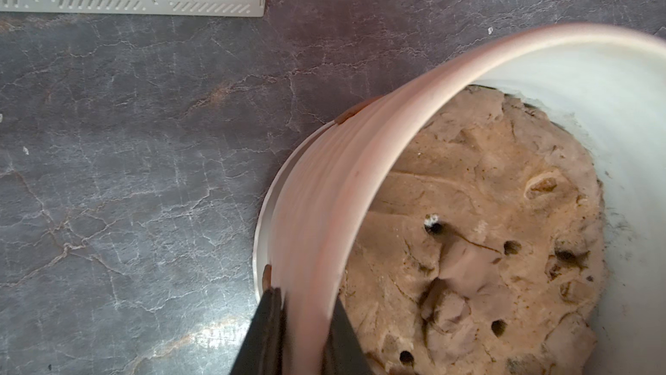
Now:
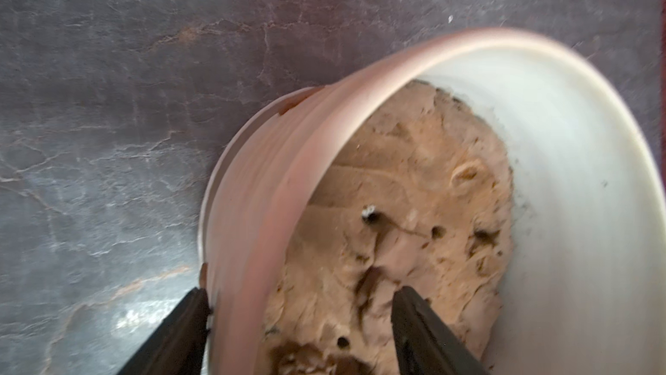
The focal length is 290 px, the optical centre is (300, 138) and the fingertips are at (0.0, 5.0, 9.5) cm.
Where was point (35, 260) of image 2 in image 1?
[102, 318]
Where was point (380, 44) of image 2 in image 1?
[412, 71]
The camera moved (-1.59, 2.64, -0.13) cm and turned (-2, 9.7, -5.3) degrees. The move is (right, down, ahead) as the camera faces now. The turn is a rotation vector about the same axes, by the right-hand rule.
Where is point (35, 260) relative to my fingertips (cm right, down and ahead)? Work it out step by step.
In image 1: (102, 318)
Lens distortion: small, but non-square pixels can throw off triangulation
Estimated depth ≈ 18.9 cm
Right of the camera ≈ -17.4 cm
Down from the camera ≈ 7.5 cm
From the fingertips = (right, down, depth) - fingertips = (-17.4, 7.5, 18.9) - (0.0, 5.0, 9.5) = (-17.4, 2.5, 9.4) cm
Between the fingers? no
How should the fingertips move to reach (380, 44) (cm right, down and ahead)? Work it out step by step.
In image 1: (412, 71)
Lens distortion: small, but non-square pixels can throw off triangulation
Estimated depth ≈ 28.6 cm
Right of the camera ≈ 7.9 cm
Down from the camera ≈ -8.6 cm
From the fingertips = (right, down, depth) - fingertips = (7.9, -8.6, 28.6) - (0.0, 5.0, 9.5) = (7.9, -13.6, 19.1) cm
Between the fingers? no
